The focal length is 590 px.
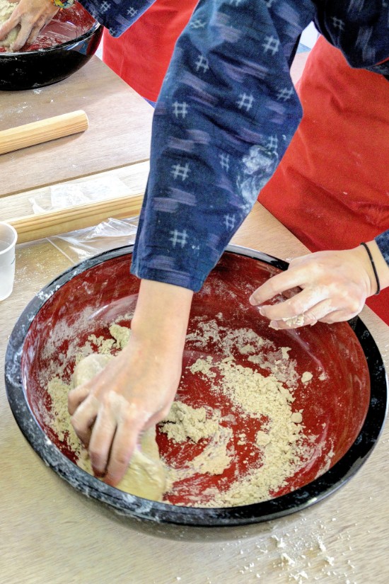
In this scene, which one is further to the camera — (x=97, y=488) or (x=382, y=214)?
(x=382, y=214)

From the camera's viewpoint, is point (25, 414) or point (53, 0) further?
point (53, 0)

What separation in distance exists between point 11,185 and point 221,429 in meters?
0.67

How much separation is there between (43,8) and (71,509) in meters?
1.21

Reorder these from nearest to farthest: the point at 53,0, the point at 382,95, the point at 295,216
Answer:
the point at 382,95
the point at 295,216
the point at 53,0

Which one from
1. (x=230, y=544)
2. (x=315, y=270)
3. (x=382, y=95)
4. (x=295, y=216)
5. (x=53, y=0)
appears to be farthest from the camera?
(x=53, y=0)

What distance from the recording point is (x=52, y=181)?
1.21m

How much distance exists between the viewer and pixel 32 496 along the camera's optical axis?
28.5 inches

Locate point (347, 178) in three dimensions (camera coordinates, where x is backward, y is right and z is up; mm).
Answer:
(-1144, 298, 222)

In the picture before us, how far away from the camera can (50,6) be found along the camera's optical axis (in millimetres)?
1446

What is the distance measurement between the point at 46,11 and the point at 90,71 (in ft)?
0.60

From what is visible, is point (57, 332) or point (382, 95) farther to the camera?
point (382, 95)

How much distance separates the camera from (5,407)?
82 centimetres

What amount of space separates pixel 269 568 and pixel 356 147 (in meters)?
0.77

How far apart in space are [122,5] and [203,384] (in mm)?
778

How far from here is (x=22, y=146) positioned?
1263mm

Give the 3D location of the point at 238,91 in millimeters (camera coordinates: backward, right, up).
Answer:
(-712, 54, 243)

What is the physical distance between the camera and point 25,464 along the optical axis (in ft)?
2.48

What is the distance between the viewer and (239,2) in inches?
28.0

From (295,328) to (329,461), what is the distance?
0.24m

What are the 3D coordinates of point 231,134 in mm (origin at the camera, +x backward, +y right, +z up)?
(-717, 45, 193)

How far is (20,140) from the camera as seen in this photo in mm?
1247

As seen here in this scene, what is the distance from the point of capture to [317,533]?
2.35 ft
